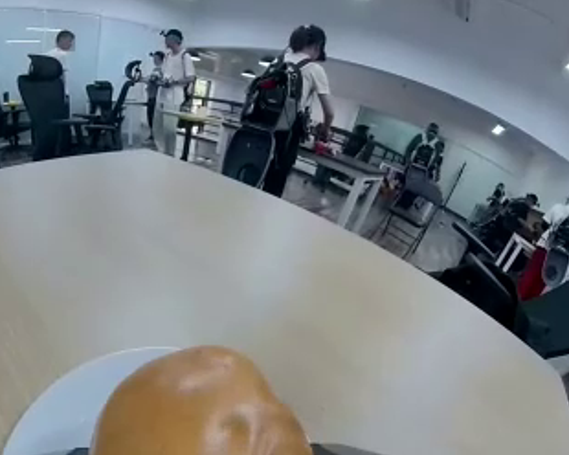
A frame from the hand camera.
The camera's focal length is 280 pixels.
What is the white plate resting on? A pale wooden table
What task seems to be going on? The gripper seems to be handling a bread-like item at a table.
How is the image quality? The image is slightly soft and has wide-angle distortion, with the room tilted.
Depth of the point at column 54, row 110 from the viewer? About 1.471 meters
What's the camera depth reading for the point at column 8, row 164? About 2.409 meters
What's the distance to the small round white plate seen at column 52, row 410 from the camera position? About 0.081 meters
